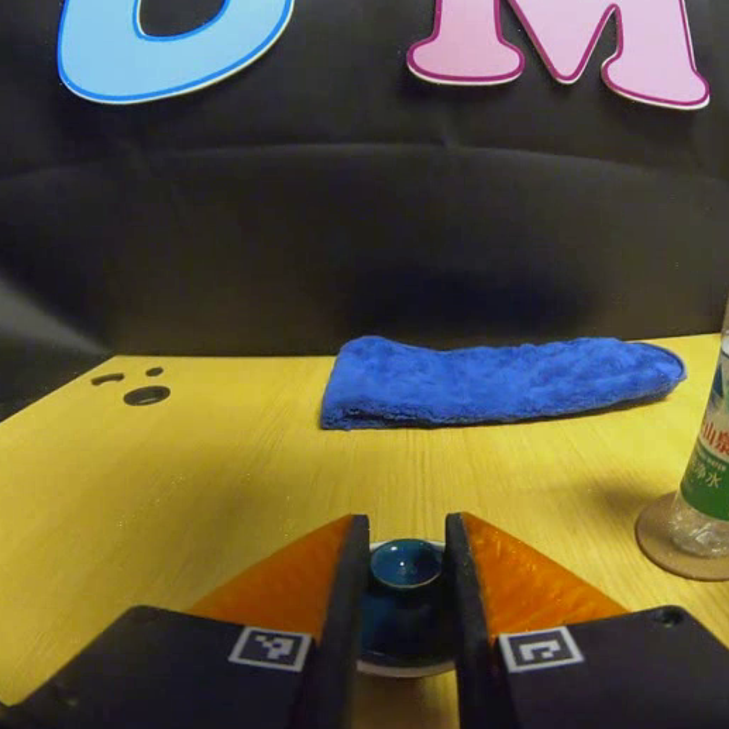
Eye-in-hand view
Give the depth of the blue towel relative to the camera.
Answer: 17.4 inches
